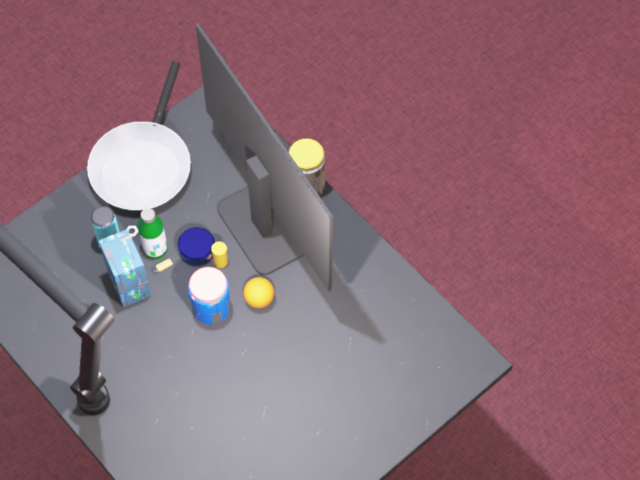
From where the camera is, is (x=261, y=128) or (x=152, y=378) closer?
(x=261, y=128)

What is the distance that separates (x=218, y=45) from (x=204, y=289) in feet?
5.539

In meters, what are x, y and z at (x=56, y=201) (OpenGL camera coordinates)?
(-0.617, 0.090, -3.315)

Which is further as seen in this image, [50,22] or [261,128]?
[50,22]

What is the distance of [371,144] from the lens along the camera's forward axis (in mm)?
4413

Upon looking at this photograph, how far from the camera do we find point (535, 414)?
399.8cm

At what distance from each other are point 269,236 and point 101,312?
749 millimetres

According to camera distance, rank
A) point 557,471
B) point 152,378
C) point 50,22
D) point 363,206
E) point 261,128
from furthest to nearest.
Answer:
point 50,22 → point 363,206 → point 557,471 → point 152,378 → point 261,128

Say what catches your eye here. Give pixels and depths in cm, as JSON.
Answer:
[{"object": "bottle", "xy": [152, 235], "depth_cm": 314.3}, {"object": "pan", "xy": [141, 160], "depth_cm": 336.2}]

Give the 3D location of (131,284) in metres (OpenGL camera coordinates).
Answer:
(-0.414, -0.098, -3.112)

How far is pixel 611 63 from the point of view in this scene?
14.949 feet

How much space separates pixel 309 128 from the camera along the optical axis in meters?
4.440

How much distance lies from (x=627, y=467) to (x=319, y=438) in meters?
1.244

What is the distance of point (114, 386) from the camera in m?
3.099

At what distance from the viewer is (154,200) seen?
3.312 meters

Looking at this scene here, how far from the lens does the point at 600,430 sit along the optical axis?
3976 mm

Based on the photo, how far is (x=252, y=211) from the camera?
10.577ft

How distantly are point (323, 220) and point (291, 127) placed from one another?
1656mm
